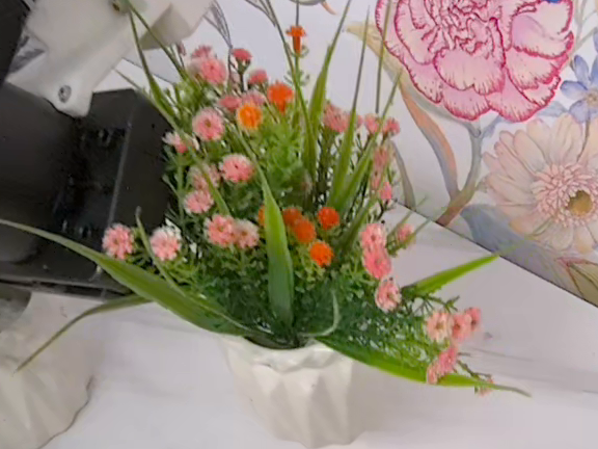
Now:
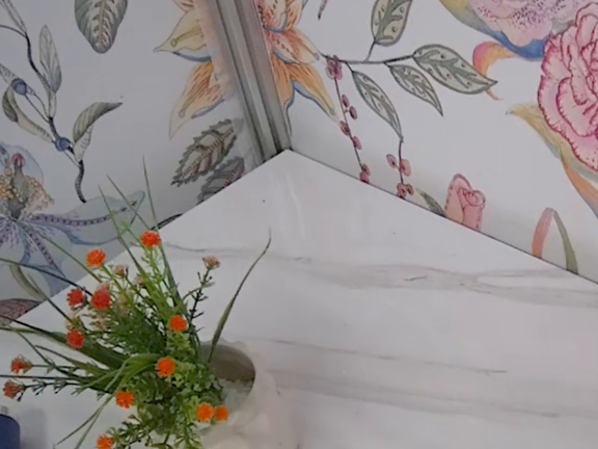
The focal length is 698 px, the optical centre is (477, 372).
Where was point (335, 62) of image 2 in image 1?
out of view
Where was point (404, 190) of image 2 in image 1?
hidden
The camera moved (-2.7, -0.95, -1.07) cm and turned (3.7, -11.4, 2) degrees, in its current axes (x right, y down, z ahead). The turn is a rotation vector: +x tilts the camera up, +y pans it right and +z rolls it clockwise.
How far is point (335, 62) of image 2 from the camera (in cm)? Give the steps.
Same point in image 1: out of view, so can't triangulate
Depth by eye ≈ 68.0 cm
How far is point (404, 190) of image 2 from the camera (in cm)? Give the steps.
Same point in image 1: hidden, so can't triangulate
Depth by eye ≈ 72.3 cm
